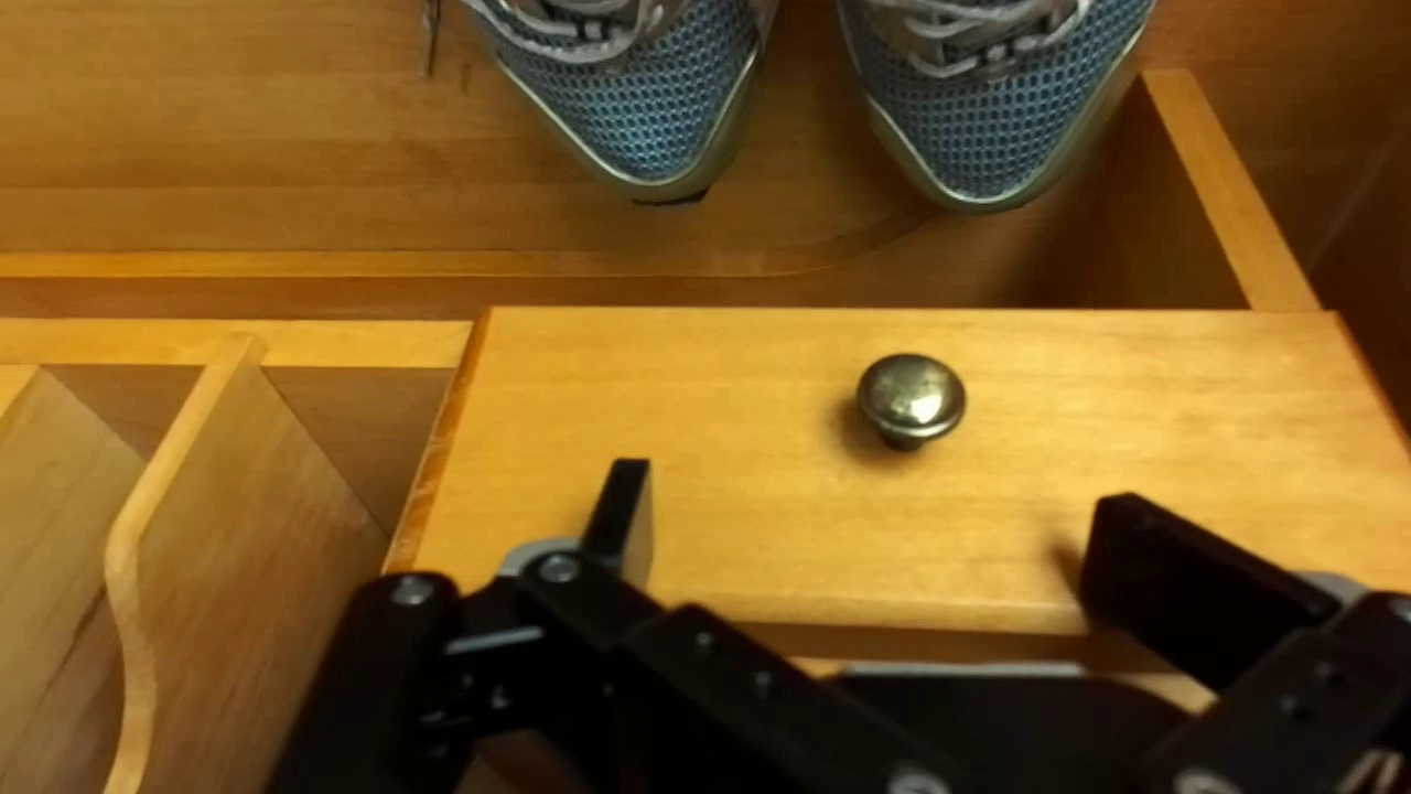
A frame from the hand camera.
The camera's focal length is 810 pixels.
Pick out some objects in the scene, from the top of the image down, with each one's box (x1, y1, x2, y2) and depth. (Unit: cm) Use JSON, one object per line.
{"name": "blue mesh sneaker", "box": [837, 0, 1154, 212], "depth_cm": 26.0}
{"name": "blue mesh sneaker", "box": [465, 0, 778, 204], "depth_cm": 26.3}
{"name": "wooden drawer", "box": [0, 71, 1317, 319], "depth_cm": 27.0}
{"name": "wooden divider", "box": [1048, 71, 1320, 311], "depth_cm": 26.1}
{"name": "wooden drawer", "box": [389, 309, 1411, 673], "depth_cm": 16.7}
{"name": "wooden divider", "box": [105, 336, 387, 794], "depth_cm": 21.7}
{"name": "wooden divider", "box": [0, 365, 142, 794], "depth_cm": 24.3}

